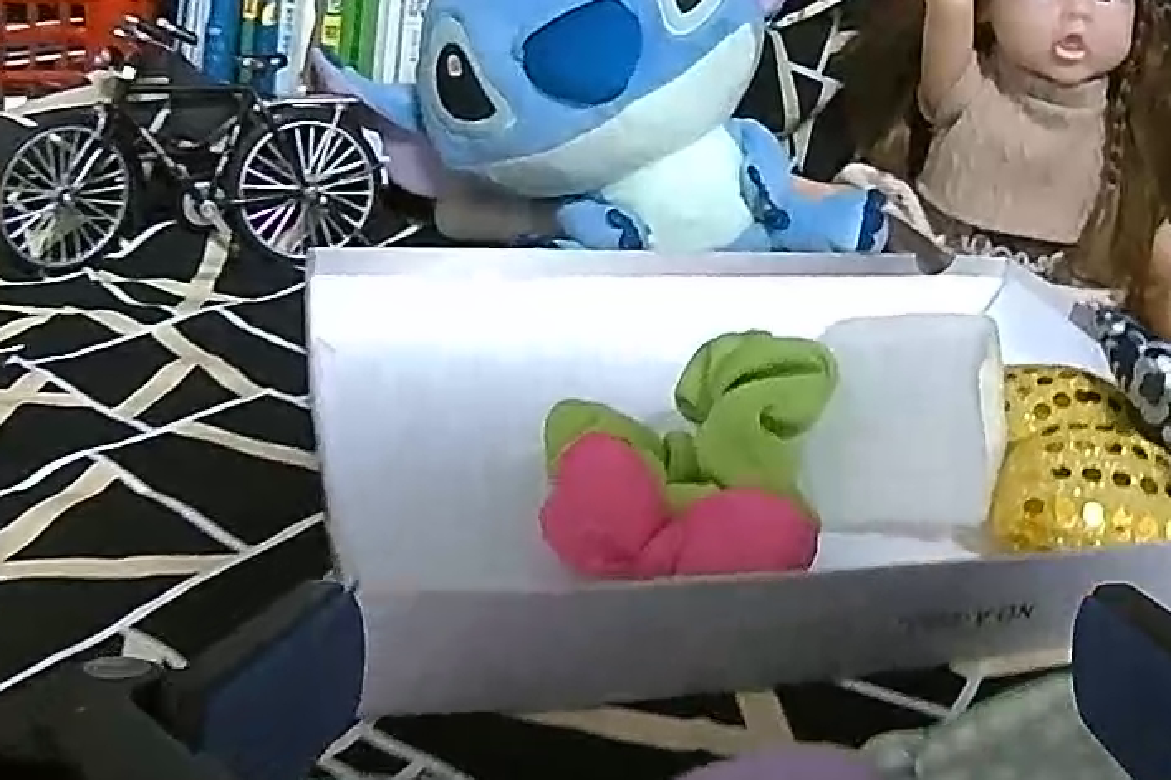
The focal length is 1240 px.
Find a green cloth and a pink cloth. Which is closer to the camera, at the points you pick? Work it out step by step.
Green cloth: at (756, 394), depth ~ 32.4 cm
Pink cloth: at (610, 522), depth ~ 29.3 cm
Depths: 29.3 < 32.4
Closer: pink cloth
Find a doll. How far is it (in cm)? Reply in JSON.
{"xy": [1042, 88], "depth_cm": 55.9}
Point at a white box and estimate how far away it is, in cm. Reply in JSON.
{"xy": [444, 356], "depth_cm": 44.0}
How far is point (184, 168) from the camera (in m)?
0.51
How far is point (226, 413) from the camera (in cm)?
38.6
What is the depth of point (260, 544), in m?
0.32
